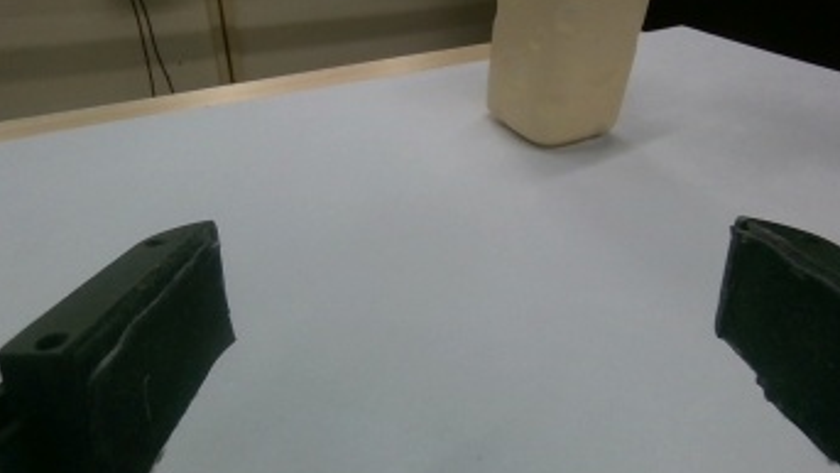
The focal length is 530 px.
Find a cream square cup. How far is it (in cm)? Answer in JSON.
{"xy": [566, 57], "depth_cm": 34.0}
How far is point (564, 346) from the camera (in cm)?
23.0
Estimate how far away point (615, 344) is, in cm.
23.3
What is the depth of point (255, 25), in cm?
149.3
